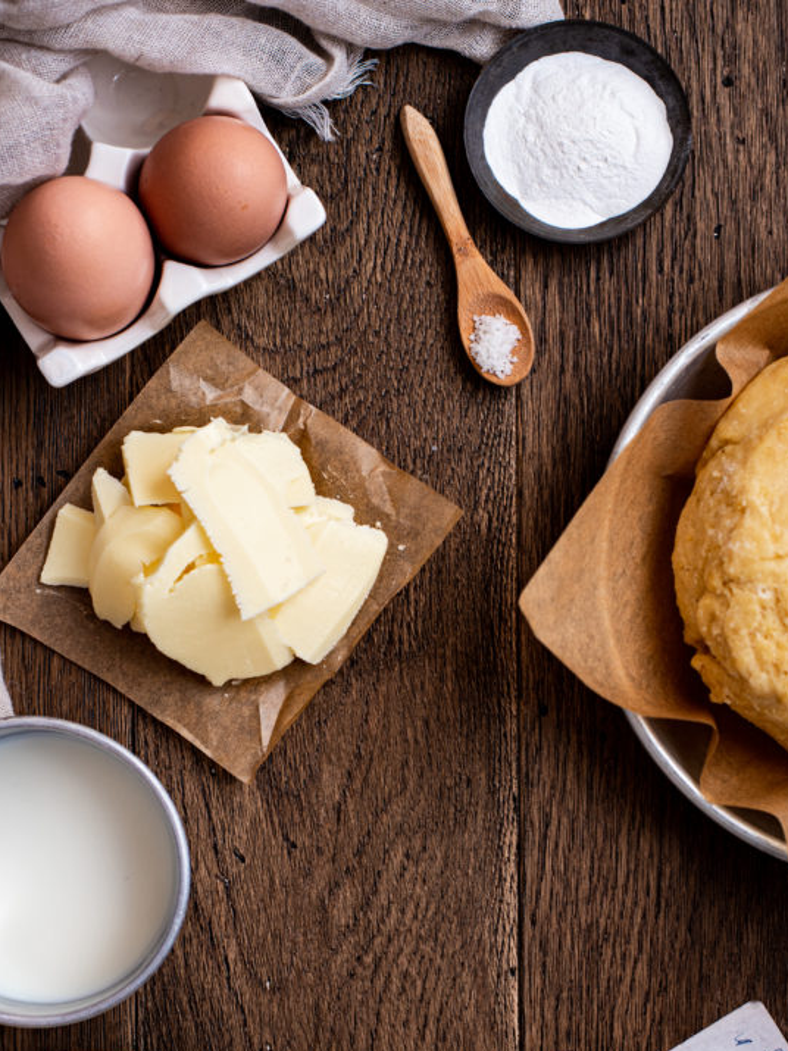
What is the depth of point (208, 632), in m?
0.633
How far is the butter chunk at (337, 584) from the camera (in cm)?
63.8
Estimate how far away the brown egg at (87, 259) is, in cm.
61.3
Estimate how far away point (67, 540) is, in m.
0.648
